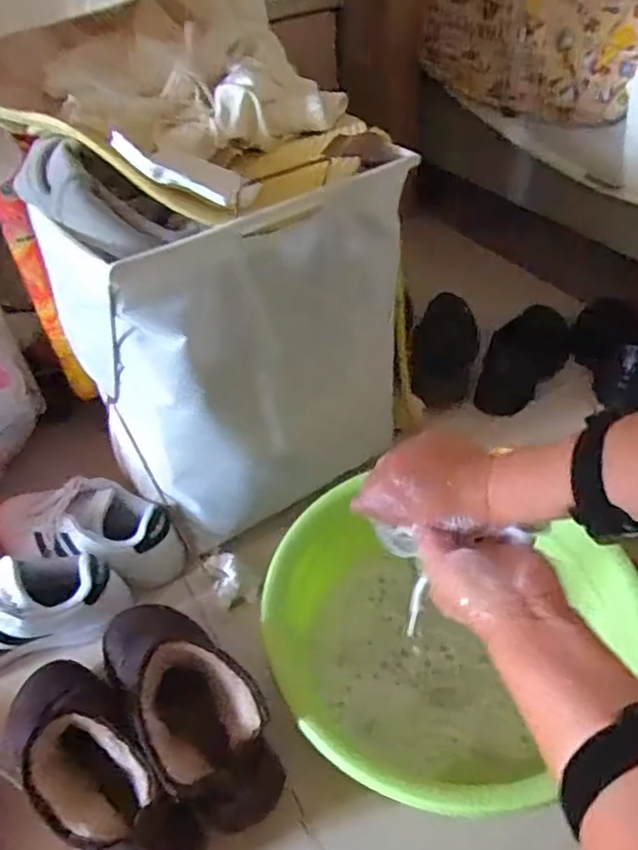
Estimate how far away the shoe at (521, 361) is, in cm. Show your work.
Edges: (561, 315), (475, 407)
Real size across the view ≈ 21.0 cm
Size in the image = √((561 - 475)² + (407 - 315)²) = 126 px
Focal length ≈ 640 px
Distance from the camera = focal length · real size / size in the image = 640 · 21.0 / 126 = 106.7 cm
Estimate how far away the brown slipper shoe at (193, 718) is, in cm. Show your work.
Edges: (143, 604), (253, 825)
Real size across the view ≈ 24.4 cm
Size in the image = √((253 - 143)² + (825 - 604)²) = 247 px
Distance from the camera = focal length · real size / size in the image = 640 · 24.4 / 247 = 63.2 cm
